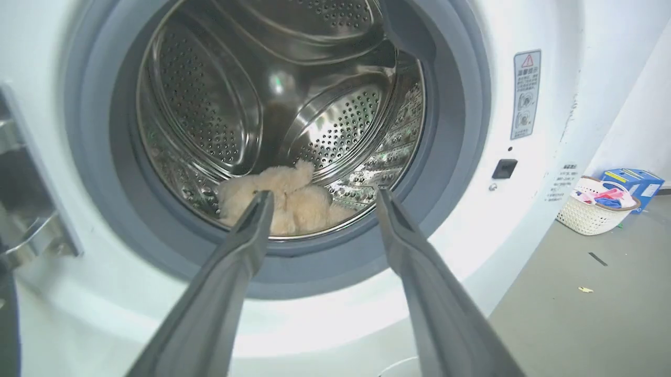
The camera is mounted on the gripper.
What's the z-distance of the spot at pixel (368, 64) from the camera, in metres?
0.547 metres
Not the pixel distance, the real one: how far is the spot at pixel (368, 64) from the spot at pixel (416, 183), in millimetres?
353 millimetres
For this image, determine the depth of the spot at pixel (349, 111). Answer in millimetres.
593 millimetres
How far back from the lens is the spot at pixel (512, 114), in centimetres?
23.1 centimetres
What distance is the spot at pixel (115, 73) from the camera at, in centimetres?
15.4 centimetres
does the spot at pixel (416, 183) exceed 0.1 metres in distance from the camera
yes
